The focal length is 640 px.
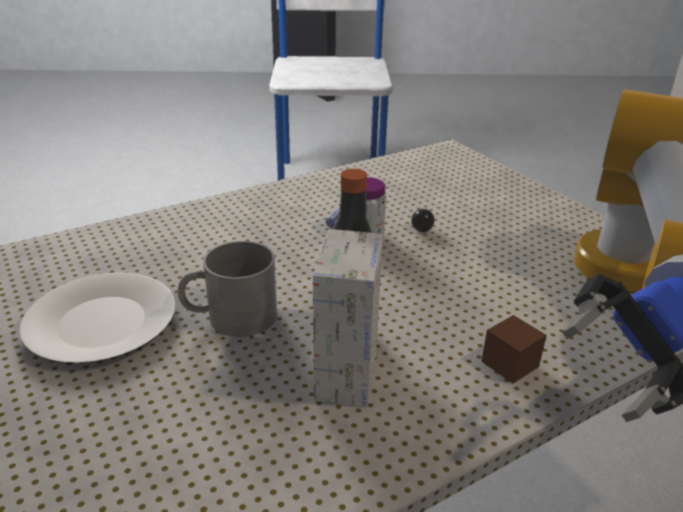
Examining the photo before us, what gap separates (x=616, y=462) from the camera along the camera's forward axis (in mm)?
1422

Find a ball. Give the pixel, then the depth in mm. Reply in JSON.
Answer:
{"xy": [423, 220], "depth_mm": 1052}

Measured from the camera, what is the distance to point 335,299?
0.656 m

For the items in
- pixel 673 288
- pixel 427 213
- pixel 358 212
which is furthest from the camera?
pixel 427 213

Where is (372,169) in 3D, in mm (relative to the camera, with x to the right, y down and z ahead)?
(63, -176, 1294)

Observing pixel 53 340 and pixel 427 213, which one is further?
pixel 427 213

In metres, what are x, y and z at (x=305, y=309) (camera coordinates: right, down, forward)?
(-0.051, 0.074, 0.887)

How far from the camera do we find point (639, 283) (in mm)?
922

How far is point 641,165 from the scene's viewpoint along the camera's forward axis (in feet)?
2.606

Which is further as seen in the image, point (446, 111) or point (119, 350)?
point (446, 111)

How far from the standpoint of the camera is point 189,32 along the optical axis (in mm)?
3865

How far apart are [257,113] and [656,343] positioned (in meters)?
2.952

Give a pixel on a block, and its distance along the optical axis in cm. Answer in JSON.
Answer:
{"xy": [513, 348], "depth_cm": 74.6}

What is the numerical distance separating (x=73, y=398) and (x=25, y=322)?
0.159 meters

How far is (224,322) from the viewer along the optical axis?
825 millimetres

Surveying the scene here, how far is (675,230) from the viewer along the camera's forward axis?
0.713 meters

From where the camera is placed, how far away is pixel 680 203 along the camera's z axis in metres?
0.738

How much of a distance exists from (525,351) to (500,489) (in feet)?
2.403

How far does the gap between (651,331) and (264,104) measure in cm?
307.5
